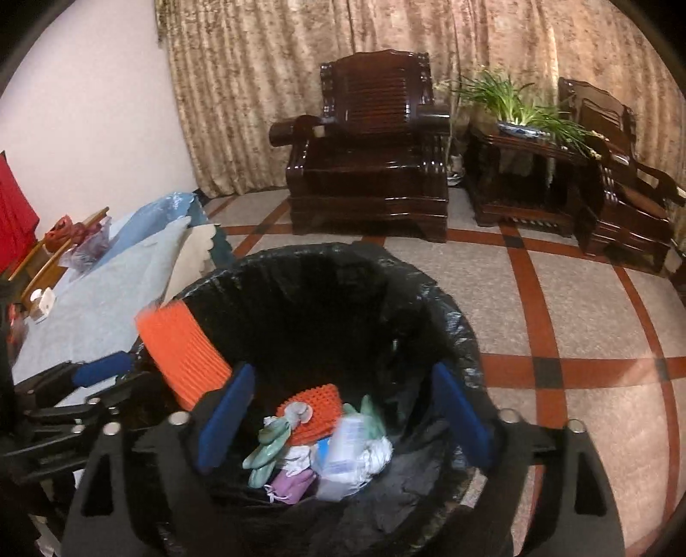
### Where in the image do you see the purple pouch, and how far from the camera (in inches)? Write "missing" for anything that's not in the picture.
column 291, row 484, 12 inches

### camera to the black bag at column 343, row 261 distance pls
(Unit: inches) Roughly is fine. Write "missing" for anything that's not in the picture.
Maybe 11 inches.

### camera to the point at column 371, row 454 distance pls
(Unit: inches) Roughly is fine.
It's about 12 inches away.

### What distance separates the blurred white bottle at column 343, row 446 from the camera? (Unit: inches) Roughly is fine. Write "missing" for anything that's not in the picture.
Roughly 12 inches from the viewpoint.

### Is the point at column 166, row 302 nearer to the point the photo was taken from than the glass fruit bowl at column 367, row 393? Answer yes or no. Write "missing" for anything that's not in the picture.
missing

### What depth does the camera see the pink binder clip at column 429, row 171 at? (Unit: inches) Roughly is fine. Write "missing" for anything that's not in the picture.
missing

### Point to the tiled floor, then give the depth in inches. Write "missing" for anything that's not in the picture.
column 557, row 309, 30 inches

